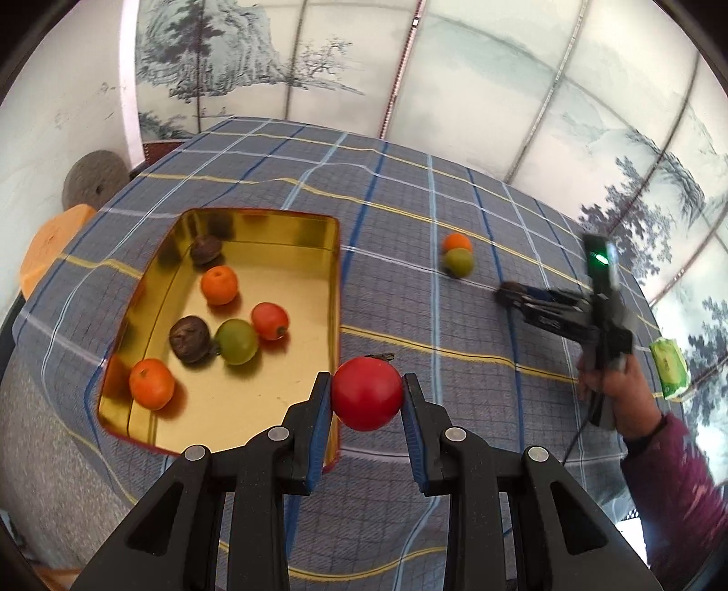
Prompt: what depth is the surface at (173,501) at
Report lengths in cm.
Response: 4.4 cm.

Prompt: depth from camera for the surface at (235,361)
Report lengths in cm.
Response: 19.8 cm.

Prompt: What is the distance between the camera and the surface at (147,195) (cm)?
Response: 32.0 cm.

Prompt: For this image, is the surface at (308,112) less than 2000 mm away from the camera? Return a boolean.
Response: True

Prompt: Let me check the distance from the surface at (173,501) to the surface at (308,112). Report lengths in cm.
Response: 123.7 cm.

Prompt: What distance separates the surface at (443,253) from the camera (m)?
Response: 0.358 m.

